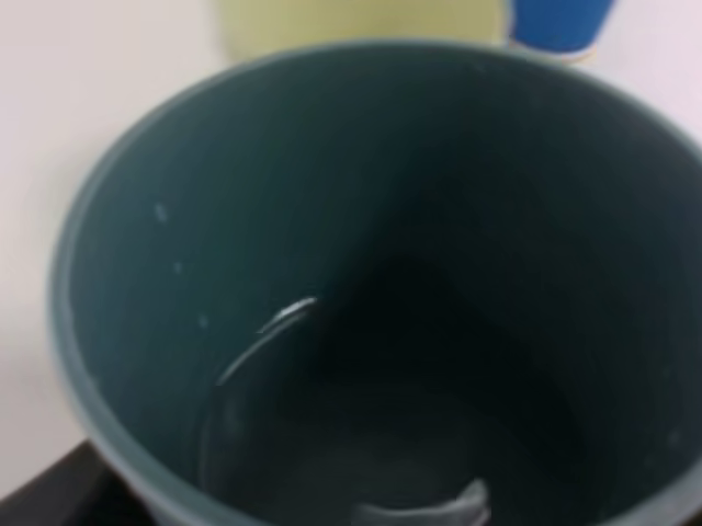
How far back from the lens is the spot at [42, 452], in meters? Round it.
0.19 meters

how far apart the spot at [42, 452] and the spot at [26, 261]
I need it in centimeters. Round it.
8 centimeters

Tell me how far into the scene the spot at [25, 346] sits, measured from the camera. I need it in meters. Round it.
0.21 meters

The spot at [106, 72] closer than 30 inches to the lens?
yes

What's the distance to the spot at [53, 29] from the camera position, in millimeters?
368 millimeters

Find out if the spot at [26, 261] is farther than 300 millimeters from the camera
no

